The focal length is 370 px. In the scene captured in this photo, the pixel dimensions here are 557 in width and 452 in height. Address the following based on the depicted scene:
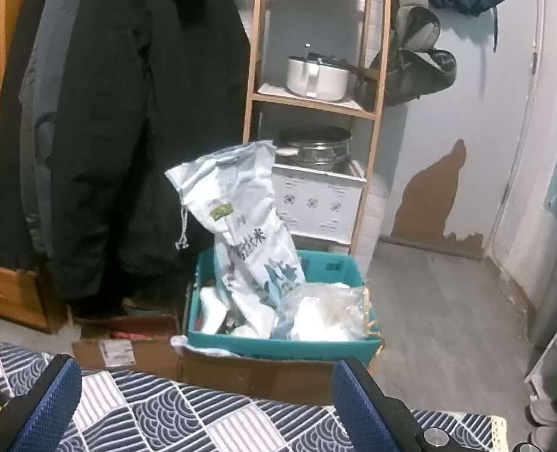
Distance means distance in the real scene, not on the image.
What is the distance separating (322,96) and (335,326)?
501 millimetres

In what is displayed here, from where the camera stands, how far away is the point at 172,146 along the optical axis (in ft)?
2.098

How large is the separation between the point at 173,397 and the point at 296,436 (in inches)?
6.66

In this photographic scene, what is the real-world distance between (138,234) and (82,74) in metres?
0.343

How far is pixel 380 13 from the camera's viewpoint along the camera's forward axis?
0.908 meters

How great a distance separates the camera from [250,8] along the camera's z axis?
942 mm

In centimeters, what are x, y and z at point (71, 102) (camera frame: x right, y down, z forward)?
(-34.3, -22.4, 53.6)

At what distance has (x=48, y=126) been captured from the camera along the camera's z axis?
55.4 centimetres

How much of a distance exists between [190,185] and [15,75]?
1.433 feet

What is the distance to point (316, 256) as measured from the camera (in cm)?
83.6

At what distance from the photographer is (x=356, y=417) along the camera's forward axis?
8.8cm

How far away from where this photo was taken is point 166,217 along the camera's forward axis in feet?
2.237

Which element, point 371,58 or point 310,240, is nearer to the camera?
point 310,240

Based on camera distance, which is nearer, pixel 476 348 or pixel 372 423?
pixel 372 423

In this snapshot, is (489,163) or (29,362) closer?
(29,362)

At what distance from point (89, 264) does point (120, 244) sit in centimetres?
9.2

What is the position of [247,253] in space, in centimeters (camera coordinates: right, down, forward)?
(-5.5, 4.9, 64.9)

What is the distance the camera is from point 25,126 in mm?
554

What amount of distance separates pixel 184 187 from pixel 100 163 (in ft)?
0.509

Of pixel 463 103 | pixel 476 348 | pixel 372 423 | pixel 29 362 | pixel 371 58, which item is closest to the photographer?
pixel 372 423

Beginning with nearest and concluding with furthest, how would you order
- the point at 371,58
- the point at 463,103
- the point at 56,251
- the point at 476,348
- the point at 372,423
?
the point at 372,423, the point at 56,251, the point at 371,58, the point at 476,348, the point at 463,103

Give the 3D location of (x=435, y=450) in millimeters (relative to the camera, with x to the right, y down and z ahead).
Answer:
(38, 48, 65)

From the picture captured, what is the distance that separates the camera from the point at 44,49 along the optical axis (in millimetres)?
522
